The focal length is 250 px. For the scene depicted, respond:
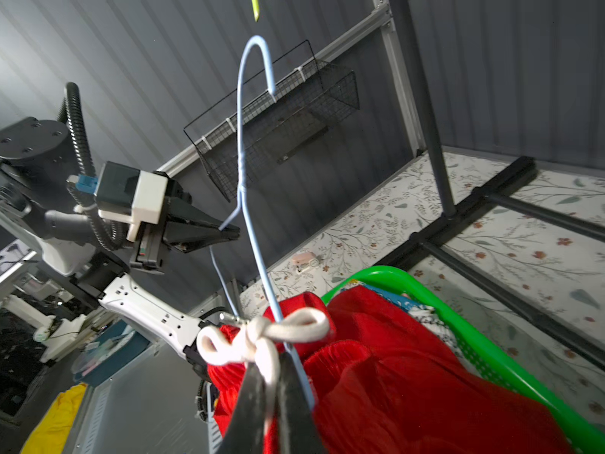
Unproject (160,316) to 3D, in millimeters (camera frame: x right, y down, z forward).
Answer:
(-265, 156, 448)

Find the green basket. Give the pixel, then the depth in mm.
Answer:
[383, 271], 444 mm

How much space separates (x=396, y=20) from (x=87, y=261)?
0.638 meters

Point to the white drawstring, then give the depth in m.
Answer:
(277, 333), 0.091 m

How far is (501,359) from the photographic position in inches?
11.69

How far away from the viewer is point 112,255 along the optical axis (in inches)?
18.65

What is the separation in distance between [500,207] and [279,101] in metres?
0.528

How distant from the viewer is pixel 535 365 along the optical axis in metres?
0.361

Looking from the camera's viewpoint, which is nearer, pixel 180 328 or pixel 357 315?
pixel 357 315

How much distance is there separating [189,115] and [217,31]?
18.3cm

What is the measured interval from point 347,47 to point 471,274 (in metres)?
0.561

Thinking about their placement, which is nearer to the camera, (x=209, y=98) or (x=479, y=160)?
(x=209, y=98)

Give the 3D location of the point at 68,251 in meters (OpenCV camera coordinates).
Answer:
(-0.390, 0.038, 0.382)

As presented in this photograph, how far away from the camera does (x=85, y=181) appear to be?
0.585 feet

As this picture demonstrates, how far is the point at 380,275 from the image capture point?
446 mm

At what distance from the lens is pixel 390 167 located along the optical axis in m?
0.866

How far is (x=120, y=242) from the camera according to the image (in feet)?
0.827

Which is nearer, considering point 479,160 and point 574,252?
point 574,252

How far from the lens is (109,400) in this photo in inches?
26.40
